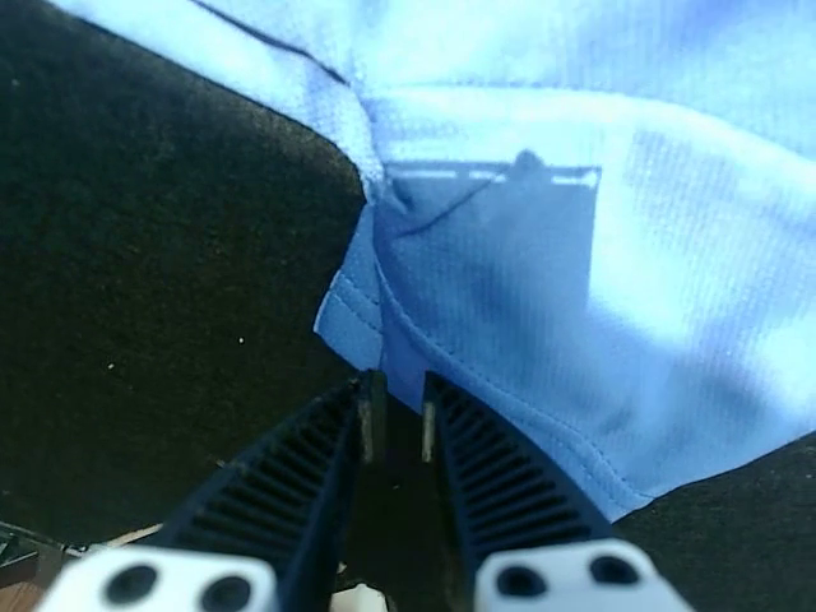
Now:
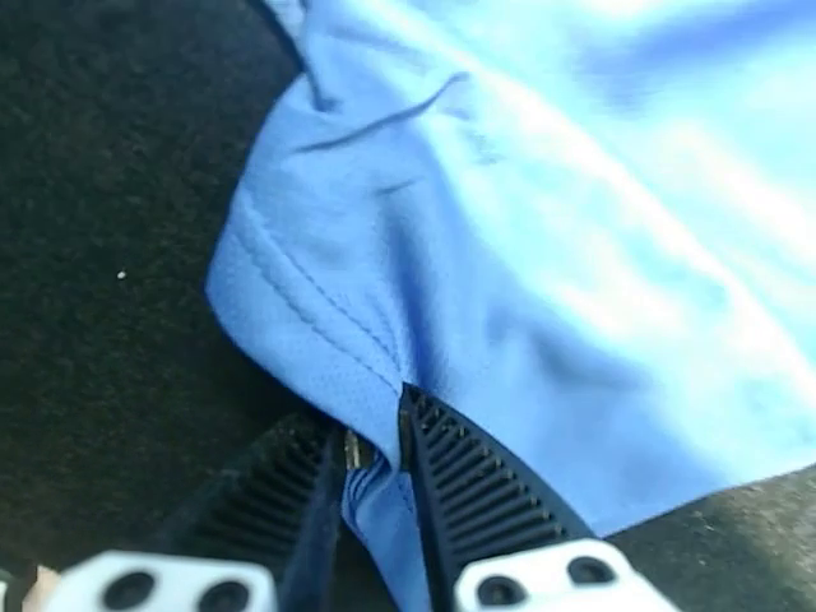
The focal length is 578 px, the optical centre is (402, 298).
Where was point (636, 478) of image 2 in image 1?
[730, 433]
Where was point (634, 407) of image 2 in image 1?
[713, 373]
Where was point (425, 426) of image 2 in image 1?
moved
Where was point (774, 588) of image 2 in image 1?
out of view
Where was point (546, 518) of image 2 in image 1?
on the gripper
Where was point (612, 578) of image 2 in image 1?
on the gripper
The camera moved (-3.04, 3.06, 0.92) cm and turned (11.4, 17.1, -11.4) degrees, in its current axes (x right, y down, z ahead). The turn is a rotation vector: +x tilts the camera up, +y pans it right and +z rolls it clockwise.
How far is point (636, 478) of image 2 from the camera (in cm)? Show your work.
In image 1: (730, 433)
Lens distortion: small
Without the rotation = (730, 433) rotated by (-11.4, -17.1, 11.4) degrees = (504, 585)
Shift in x = 504 - 636 = -132 px
Pixels from centre = 504 - 402 = 102 px
Depth = (focal length * move right - pixels from centre * move ahead) / shift = (578 * (-3.04) - 102 * 0.92) / (-132) = (-1757.12 - 93.84) / (-132) = -1850.96 / (-132) = 14.0 cm
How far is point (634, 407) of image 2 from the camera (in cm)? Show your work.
In image 1: (713, 373)
Lens distortion: small
Without the rotation = (713, 373) rotated by (-11.4, -17.1, 11.4) degrees = (497, 522)
Shift in x = 497 - 634 = -137 px
Pixels from centre = 497 - 402 = 95 px
Depth = (focal length * move right - pixels from centre * move ahead) / shift = (578 * (-3.04) - 95 * 0.92) / (-137) = (-1757.12 - 87.4) / (-137) = -1844.52 / (-137) = 13.5 cm
